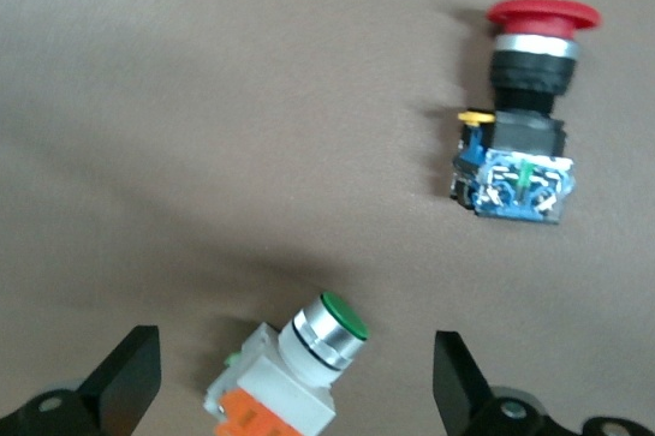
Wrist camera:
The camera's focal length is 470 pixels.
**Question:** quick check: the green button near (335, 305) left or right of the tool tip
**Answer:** Right, I think.

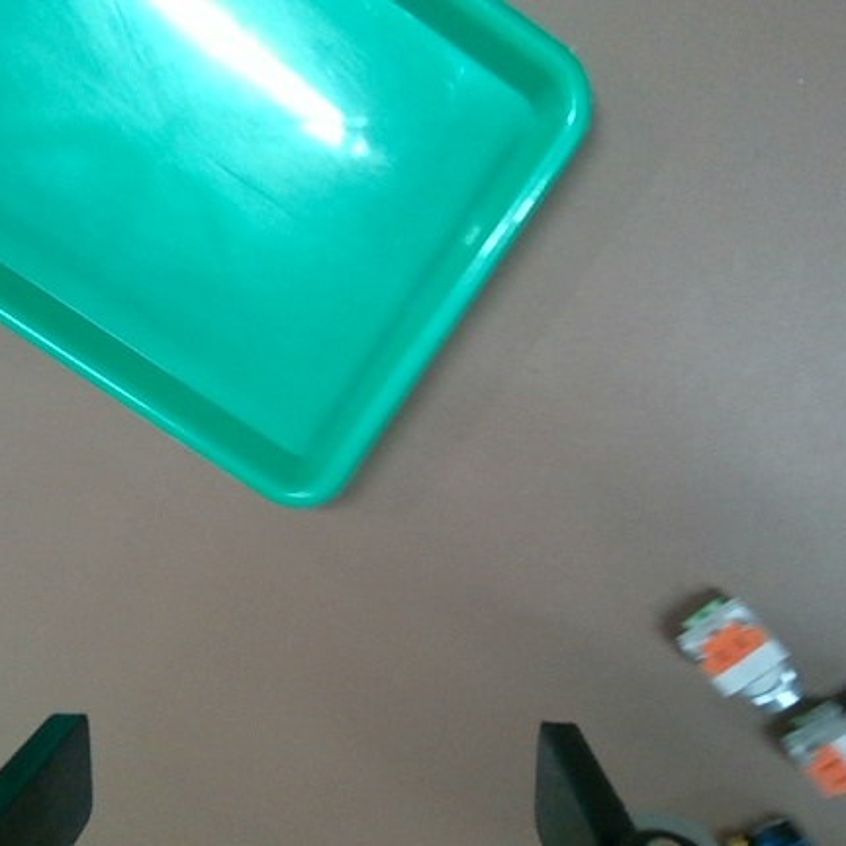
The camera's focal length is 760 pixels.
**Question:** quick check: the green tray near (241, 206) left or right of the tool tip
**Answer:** Left, I think.

